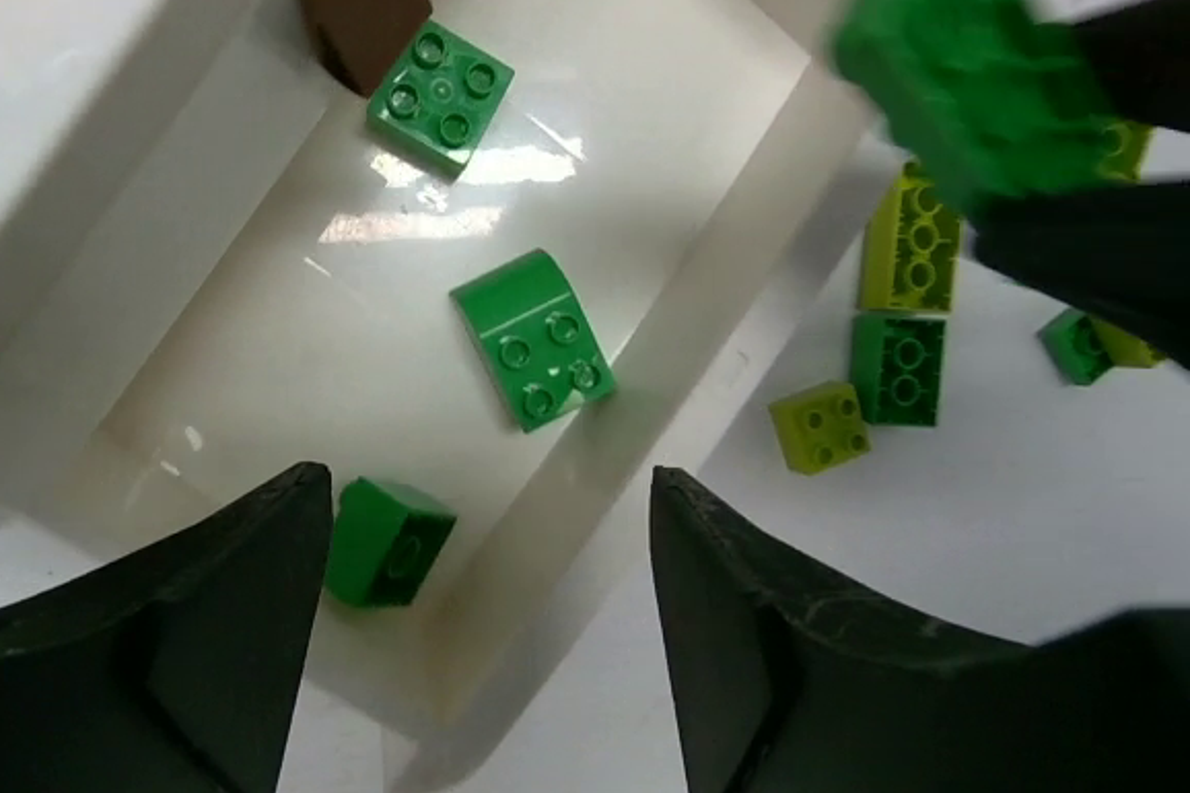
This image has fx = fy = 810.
**Question:** Estimate the physical length of the green lego near (523, 314) from the picture. (Unit: cm) A rough figure will do.
**Answer:** Best guess, 5 cm.

**Question:** The yellow-green block near (913, 235) and the green lego near (523, 314): which is further from the camera?
**Answer:** The yellow-green block.

**Question:** need width of the green lego near (523, 314)
(Unit: cm) A rough figure will do.
**Answer:** It's about 3 cm across.

**Question:** Looking at the picture, what's the actual width of the green brick near (816, 421)? (Unit: cm) A rough figure will do.
**Answer:** 4 cm wide.

